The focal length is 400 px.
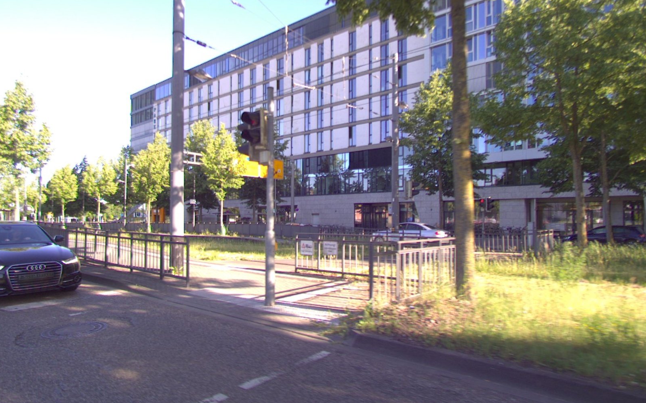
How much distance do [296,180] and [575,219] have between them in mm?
26797

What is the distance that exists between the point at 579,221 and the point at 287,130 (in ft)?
119

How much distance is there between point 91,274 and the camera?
9253 millimetres

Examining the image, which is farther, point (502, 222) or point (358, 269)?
point (502, 222)

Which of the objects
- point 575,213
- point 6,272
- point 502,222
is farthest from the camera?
point 502,222

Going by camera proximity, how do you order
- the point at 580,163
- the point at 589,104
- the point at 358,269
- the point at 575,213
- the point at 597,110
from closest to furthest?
the point at 358,269 → the point at 597,110 → the point at 589,104 → the point at 580,163 → the point at 575,213

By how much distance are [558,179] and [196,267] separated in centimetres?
2485

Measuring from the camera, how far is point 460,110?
5.21 metres

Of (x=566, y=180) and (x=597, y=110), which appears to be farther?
(x=566, y=180)

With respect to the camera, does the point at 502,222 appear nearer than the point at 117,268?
No

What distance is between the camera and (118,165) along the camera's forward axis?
57.9 meters

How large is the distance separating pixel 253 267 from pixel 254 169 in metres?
25.1

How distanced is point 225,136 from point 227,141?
3.11ft

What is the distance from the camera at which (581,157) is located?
80.6 feet

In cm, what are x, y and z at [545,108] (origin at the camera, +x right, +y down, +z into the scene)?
(788, -319, 1481)

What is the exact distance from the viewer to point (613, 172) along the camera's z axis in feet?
78.7

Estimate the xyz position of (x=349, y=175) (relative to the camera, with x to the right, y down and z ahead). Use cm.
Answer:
(335, -320, 5108)

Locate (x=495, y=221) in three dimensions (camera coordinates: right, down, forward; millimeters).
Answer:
(19801, 2199, 47386)

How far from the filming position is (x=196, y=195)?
44.7 meters

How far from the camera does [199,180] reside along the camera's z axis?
1782 inches

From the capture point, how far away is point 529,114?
14163mm

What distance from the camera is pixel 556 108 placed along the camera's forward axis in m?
14.8

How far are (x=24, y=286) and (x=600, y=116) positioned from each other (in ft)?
55.3
